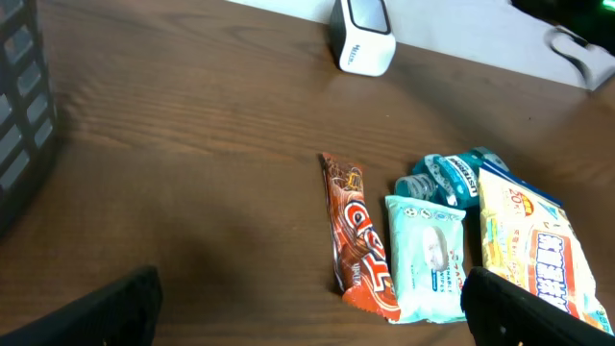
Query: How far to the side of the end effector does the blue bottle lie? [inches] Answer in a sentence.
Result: The left-right offset of the blue bottle with respect to the end effector is 5.7 in to the right.
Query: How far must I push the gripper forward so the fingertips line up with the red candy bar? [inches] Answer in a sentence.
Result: Along the gripper's pointing direction, the red candy bar lies ahead of the fingertips by 5.5 in.
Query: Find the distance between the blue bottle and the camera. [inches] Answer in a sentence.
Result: The distance from the camera to the blue bottle is 13.5 in.
